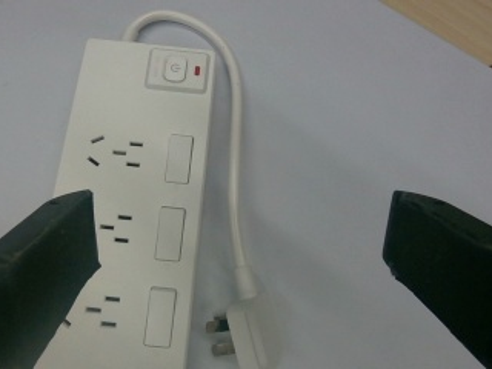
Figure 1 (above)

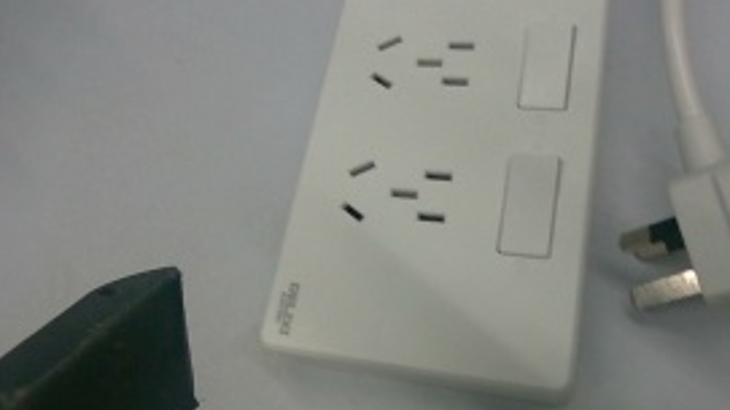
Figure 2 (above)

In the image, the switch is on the right.
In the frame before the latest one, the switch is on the left.
